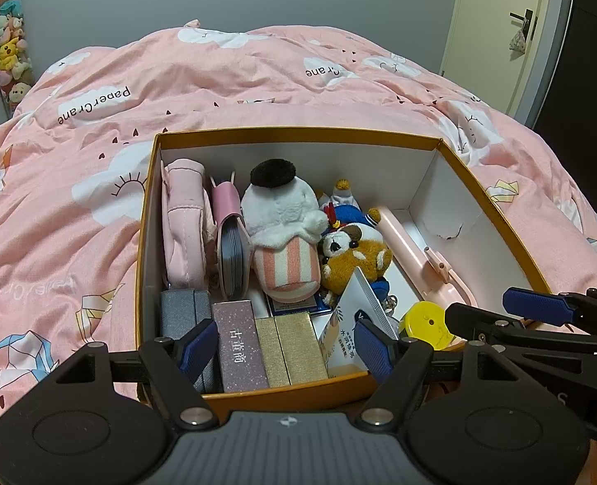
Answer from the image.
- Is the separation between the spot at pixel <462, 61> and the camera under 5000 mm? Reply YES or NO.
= YES
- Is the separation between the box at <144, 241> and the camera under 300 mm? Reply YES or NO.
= YES
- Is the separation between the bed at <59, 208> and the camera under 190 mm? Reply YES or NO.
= NO
